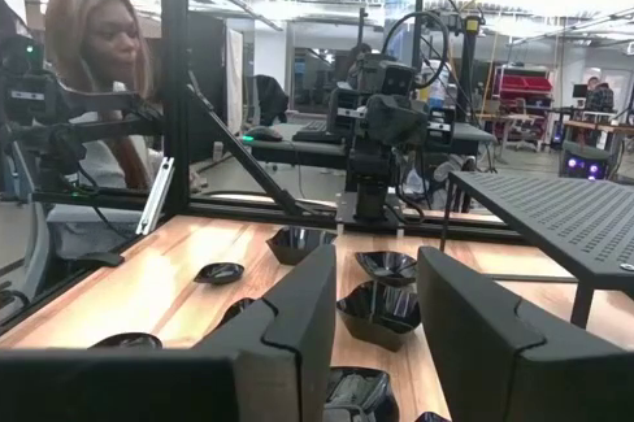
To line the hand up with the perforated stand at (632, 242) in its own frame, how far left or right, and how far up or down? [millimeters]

Right 233mm, down 108mm.

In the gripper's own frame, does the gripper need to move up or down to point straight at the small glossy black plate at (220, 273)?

Down.

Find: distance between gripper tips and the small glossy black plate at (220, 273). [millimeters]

435mm.

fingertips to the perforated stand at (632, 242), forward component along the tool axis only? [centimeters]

21.6cm.

